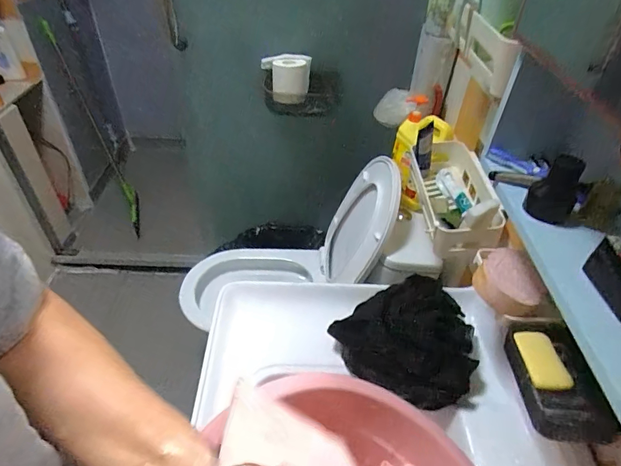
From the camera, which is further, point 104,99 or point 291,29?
point 104,99

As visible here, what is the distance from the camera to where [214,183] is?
6.308ft

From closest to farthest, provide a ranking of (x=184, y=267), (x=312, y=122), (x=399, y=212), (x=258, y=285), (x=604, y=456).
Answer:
(x=604, y=456) → (x=258, y=285) → (x=399, y=212) → (x=312, y=122) → (x=184, y=267)

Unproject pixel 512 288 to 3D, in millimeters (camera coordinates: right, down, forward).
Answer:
(269, 73, 541)

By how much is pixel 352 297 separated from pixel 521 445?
0.338 meters

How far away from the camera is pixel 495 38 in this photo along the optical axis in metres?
0.528

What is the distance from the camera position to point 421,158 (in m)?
0.888

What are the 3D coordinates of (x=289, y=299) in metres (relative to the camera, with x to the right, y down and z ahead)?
(-0.037, 0.114, 0.696)

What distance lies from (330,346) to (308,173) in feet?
3.252

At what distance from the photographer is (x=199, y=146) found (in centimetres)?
186.5

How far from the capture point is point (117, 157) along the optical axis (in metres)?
2.028

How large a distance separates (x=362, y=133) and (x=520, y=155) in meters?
0.815

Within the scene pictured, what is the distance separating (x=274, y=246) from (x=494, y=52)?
3.250 feet

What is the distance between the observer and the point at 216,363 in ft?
2.090

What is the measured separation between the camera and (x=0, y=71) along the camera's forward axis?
1.534 m

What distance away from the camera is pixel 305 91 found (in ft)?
3.949

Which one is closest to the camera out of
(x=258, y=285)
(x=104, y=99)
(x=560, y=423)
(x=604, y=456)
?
(x=560, y=423)

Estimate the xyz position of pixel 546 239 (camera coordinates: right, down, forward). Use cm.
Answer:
(25.9, 0.7, 44.4)

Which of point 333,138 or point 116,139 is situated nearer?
point 333,138

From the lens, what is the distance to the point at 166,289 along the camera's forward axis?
1.800 meters

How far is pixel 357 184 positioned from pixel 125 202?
1.383m

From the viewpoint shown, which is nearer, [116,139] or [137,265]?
[137,265]

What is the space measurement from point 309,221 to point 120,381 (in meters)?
1.376
